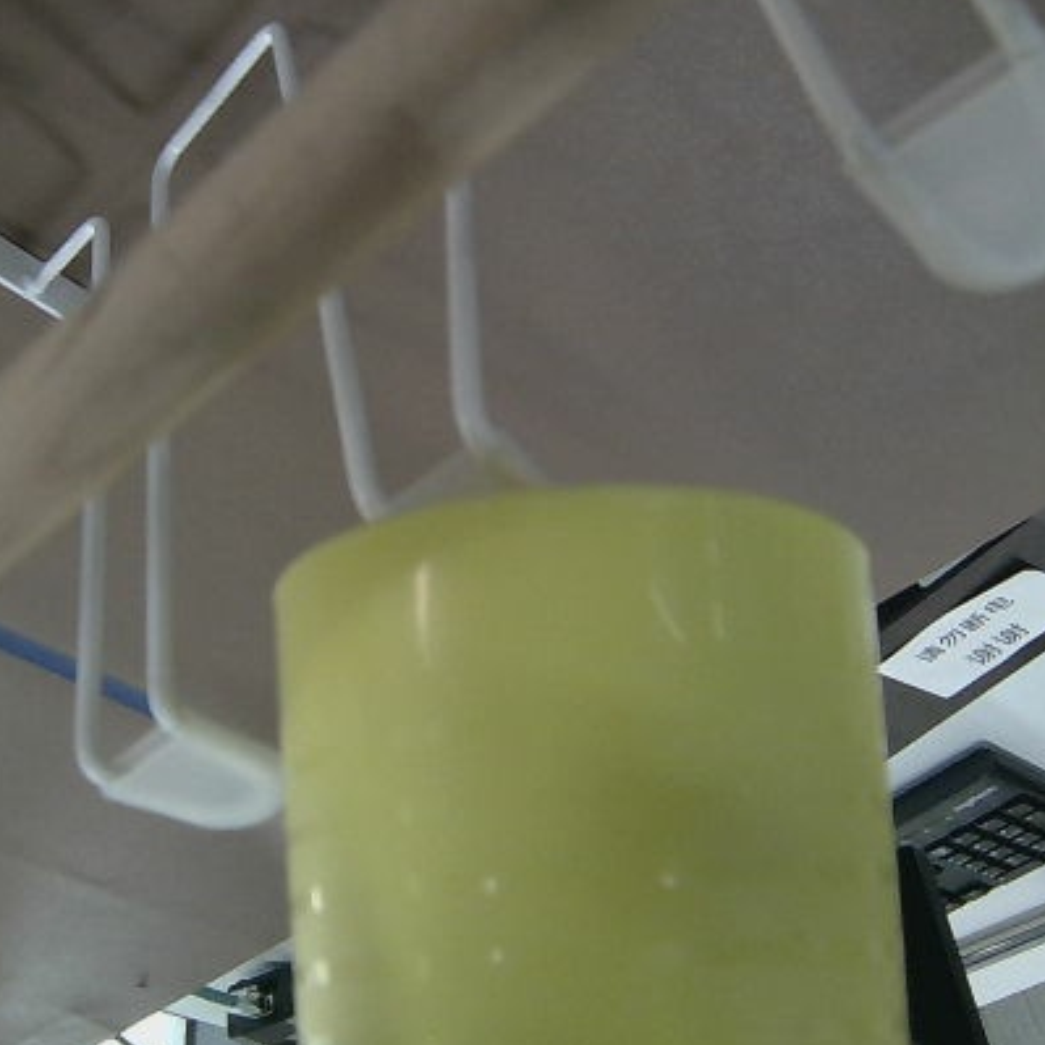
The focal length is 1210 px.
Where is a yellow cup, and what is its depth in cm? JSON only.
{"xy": [593, 818], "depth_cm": 9.0}
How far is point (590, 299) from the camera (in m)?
0.32
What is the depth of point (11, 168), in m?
0.28
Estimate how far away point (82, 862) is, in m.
0.49
